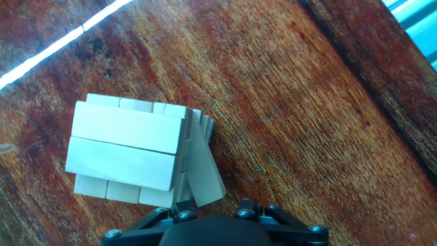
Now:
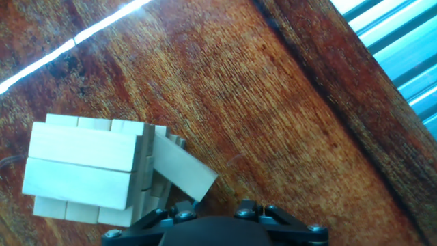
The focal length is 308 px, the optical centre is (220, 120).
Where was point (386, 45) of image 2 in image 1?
[420, 20]
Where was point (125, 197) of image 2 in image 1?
[170, 178]
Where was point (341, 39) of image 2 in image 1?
[372, 14]
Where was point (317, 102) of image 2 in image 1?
[349, 80]
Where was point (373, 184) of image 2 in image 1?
[405, 162]
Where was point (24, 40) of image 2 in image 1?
[47, 22]
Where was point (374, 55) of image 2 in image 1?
[407, 30]
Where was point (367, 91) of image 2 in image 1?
[399, 68]
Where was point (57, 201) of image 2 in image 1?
[98, 180]
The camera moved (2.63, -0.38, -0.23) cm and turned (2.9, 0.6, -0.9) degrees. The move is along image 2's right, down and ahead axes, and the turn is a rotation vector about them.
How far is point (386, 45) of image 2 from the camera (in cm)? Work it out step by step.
Match in image 1: (420, 20)
Lens distortion: small
Corrected for the turn = (420, 20) rotated by (-2.9, -0.6, 0.9) degrees = (414, 41)
Shift in x = 414 − 386 = 28 px
Pixels from centre = 414 − 220 = 194 px
Depth = (focal length × move right − pixels from centre × move ahead) / shift = (308 × 2.63 − 194 × (-0.23)) / 28 = (810.04 − (-44.62)) / 28 = 854.66 / 28 = 30.5 cm
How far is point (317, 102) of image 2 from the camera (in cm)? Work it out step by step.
Match in image 1: (349, 80)
Lens distortion: small
Corrected for the turn = (349, 80) rotated by (-2.9, -0.6, 0.9) degrees = (345, 98)
Shift in x = 345 − 317 = 28 px
Pixels from centre = 345 − 220 = 125 px
Depth = (focal length × move right − pixels from centre × move ahead) / shift = (308 × 2.63 − 125 × (-0.23)) / 28 = (810.04 − (-28.75)) / 28 = 838.79 / 28 = 30.0 cm
